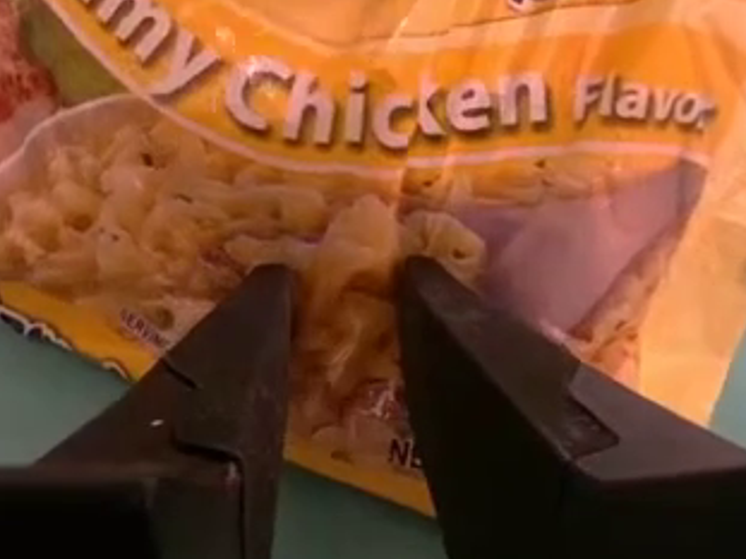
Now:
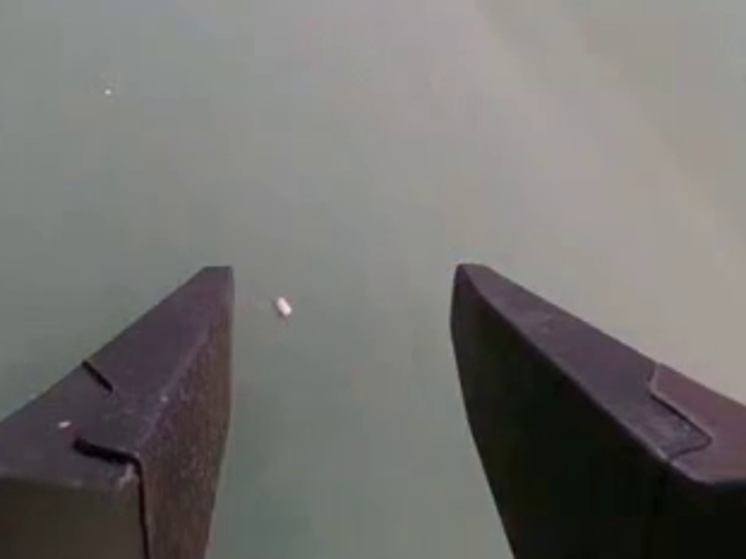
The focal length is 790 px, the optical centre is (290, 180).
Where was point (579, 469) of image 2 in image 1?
on the gripper
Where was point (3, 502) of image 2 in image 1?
on the gripper
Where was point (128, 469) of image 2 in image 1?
on the gripper
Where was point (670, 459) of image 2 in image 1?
on the gripper
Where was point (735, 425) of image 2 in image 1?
on the gripper
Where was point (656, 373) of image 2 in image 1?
on the gripper
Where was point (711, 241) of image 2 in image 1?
out of view
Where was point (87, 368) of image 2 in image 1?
on the gripper
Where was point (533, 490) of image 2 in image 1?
on the gripper
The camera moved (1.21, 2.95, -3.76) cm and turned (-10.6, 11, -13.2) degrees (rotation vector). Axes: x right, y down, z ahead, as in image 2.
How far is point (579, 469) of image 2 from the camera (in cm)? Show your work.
In image 1: it moves with the camera, so can't triangulate
Depth: about 7.4 cm
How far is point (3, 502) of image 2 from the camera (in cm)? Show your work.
In image 1: it moves with the camera, so can't triangulate
Depth: about 3.5 cm
